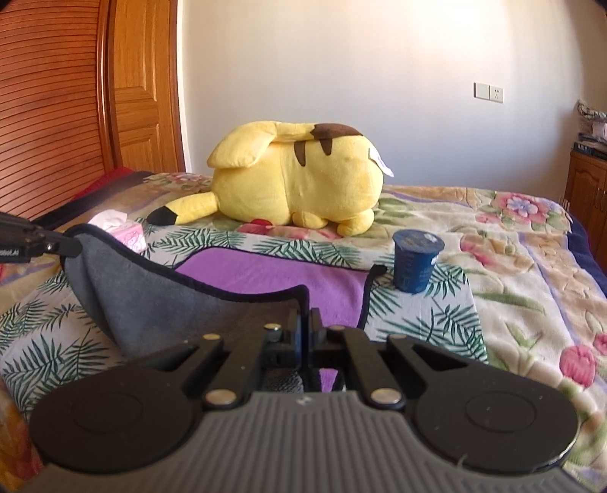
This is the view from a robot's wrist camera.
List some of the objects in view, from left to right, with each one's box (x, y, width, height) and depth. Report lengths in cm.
pink tissue pack: [89, 210, 58, 43], 41.4 cm
wooden door: [110, 0, 74, 173], 139.0 cm
yellow plush toy: [147, 121, 246, 115], 53.8 cm
blue plastic cup: [393, 229, 52, 65], 31.1 cm
white wall socket: [475, 83, 15, 17], 105.6 cm
white wall socket: [490, 86, 14, 17], 102.7 cm

